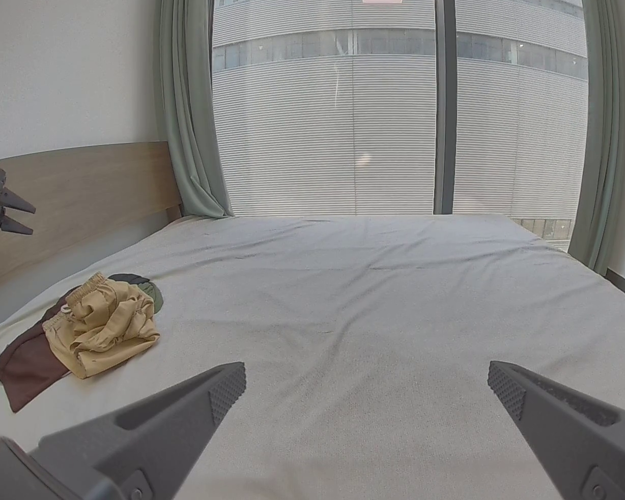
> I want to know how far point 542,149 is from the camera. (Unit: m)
1.086 m
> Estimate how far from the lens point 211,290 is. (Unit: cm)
75.7 cm
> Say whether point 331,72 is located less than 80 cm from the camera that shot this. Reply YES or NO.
NO
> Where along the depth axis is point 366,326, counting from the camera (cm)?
54.0 cm
